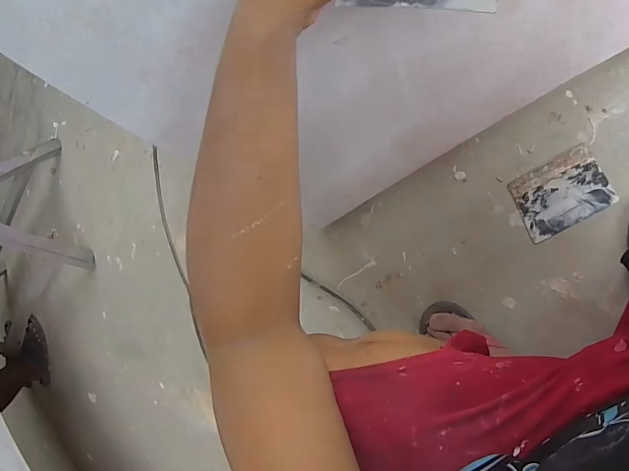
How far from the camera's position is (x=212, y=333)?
263 mm

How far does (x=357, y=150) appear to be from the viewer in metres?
0.540

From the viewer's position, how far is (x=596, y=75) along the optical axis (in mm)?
494

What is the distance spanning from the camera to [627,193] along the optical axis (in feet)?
1.625
